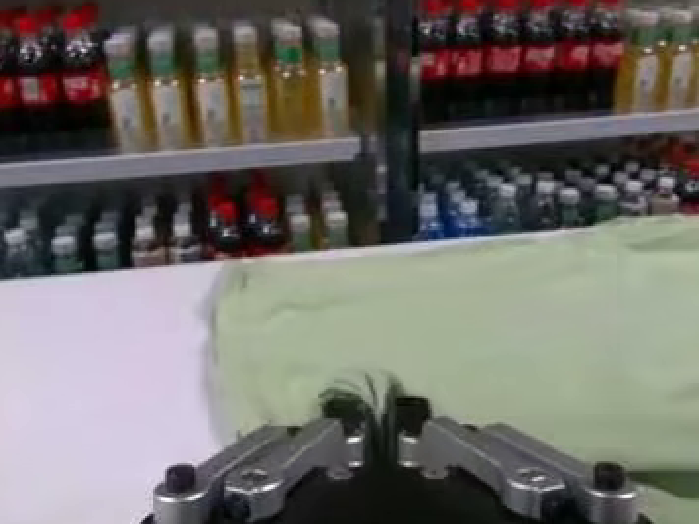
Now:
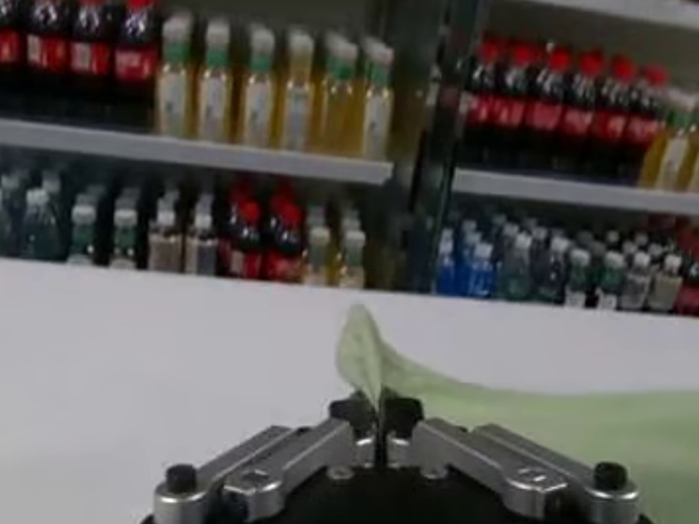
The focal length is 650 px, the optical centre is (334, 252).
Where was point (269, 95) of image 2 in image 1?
[222, 91]
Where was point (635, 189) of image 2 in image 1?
[611, 116]
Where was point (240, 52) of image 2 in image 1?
[186, 54]
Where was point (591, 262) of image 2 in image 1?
[582, 198]
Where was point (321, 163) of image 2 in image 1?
[287, 150]
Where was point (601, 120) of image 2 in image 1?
[564, 53]
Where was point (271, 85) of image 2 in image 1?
[222, 81]
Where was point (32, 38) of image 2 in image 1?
out of view
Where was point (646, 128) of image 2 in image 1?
[612, 52]
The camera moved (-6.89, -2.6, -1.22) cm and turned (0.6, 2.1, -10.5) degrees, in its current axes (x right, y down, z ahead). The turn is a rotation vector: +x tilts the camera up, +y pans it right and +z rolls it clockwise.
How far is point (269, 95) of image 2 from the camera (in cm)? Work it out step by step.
Match in image 1: (222, 91)
Lens distortion: small
With the camera's turn undone = (222, 91) rotated by (-0.6, -2.1, 10.5) degrees = (229, 77)
Disparity in x = 229 - 269 = -40 px
Pixels from centre = 229 - 334 = -105 px
Depth = (focal length * move right - pixels from centre * move ahead) / disparity = (650 * (-6.89) - (-105) * (-1.22)) / (-40) = (-4478.5 - 128.1) / (-40) = -4606.6 / (-40) = 115.2 cm
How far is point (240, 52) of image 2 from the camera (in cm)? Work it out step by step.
Match in image 1: (186, 54)
Lens distortion: small
With the camera's turn undone = (186, 54) rotated by (-0.6, -2.1, 10.5) degrees = (200, 34)
Disparity in x = 200 - 240 = -40 px
Pixels from centre = 200 - 334 = -134 px
Depth = (focal length * move right - pixels from centre * move ahead) / disparity = (650 * (-6.89) - (-134) * (-1.22)) / (-40) = (-4478.5 - 163.48) / (-40) = -4641.98 / (-40) = 116.0 cm
